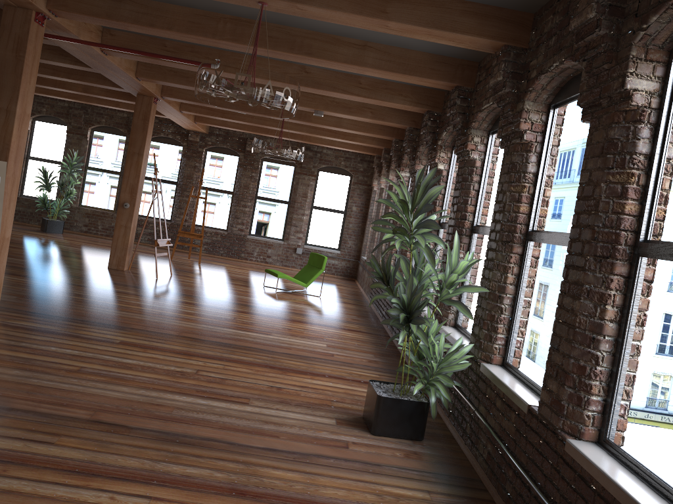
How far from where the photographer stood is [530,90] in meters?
4.29

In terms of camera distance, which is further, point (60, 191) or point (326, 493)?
point (60, 191)

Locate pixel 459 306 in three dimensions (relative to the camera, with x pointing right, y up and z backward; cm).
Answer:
(89, -59, -423)

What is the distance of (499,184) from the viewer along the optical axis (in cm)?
474

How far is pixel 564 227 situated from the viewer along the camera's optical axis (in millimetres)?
3853

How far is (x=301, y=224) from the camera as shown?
49.6ft

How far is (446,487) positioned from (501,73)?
300 cm

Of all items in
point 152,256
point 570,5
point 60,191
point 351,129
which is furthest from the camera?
point 60,191

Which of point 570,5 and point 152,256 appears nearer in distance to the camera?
point 570,5

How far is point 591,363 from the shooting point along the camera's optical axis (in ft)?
9.75

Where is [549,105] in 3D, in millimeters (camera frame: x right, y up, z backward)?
(1601, 901, -4372)

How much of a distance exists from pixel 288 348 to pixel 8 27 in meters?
4.40

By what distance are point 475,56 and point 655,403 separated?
4.02 m

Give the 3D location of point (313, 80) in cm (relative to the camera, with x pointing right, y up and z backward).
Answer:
(-29, 182, -733)

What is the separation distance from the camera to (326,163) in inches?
594

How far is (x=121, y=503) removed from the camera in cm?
290

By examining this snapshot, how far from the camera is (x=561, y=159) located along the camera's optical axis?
4.08 meters

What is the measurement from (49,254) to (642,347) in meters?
10.2

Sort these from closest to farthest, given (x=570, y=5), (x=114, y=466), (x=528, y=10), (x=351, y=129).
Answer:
(x=114, y=466), (x=570, y=5), (x=528, y=10), (x=351, y=129)

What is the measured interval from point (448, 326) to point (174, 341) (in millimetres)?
2848

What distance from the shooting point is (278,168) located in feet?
50.0

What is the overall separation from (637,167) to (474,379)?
223 centimetres

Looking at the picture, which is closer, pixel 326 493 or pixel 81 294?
pixel 326 493
